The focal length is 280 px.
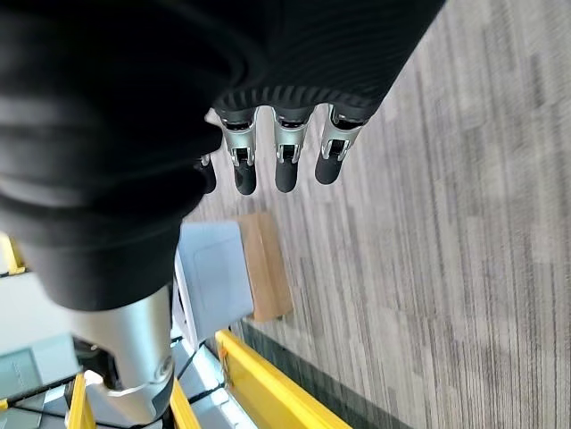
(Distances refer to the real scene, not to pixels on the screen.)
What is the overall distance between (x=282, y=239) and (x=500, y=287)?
0.676 meters

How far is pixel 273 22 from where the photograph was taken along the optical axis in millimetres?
56

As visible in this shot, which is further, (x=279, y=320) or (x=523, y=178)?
(x=279, y=320)

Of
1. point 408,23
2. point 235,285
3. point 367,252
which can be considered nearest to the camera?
point 408,23

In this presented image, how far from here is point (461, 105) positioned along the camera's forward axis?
1.613 feet

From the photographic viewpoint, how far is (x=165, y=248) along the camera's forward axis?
6.7 cm

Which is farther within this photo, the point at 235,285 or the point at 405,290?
the point at 235,285

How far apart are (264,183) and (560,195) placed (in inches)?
32.16

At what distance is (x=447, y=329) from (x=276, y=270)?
0.595 m

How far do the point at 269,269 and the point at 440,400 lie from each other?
62.8cm

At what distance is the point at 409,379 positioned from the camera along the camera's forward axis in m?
0.764

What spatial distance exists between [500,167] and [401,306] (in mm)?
390

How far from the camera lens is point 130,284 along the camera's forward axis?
64mm

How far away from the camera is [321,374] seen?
3.716 ft

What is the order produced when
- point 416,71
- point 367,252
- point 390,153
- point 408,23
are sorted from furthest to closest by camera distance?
point 367,252 > point 390,153 > point 416,71 > point 408,23

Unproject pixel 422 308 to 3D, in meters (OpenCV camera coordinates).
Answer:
(0.357, 0.191, 0.672)

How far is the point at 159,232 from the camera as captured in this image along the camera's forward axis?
62mm

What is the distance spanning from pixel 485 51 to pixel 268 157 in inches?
26.49

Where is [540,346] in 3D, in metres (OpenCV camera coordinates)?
(0.477, 0.210, 0.496)

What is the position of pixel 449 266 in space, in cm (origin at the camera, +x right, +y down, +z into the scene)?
(37.0, 8.1, 59.1)

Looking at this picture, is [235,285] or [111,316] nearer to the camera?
[111,316]

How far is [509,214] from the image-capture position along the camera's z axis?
481 mm

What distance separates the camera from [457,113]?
1.644ft
